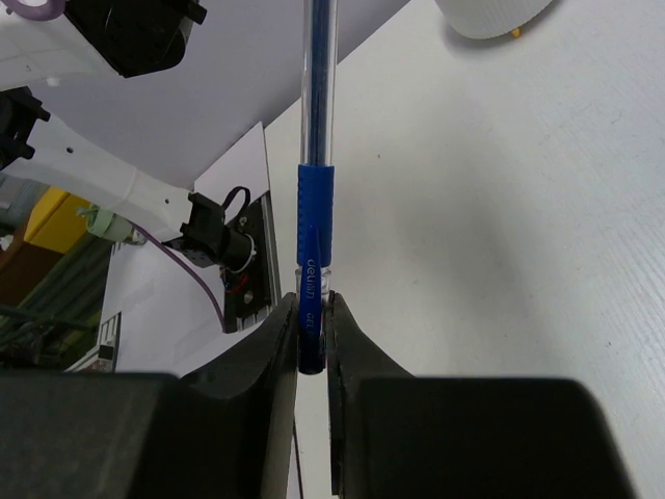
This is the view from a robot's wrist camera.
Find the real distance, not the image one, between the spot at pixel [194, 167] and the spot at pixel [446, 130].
578 mm
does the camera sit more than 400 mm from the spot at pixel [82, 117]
yes
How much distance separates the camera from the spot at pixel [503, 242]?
403 mm
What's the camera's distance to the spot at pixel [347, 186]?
581 mm
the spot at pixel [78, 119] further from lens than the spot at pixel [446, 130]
yes
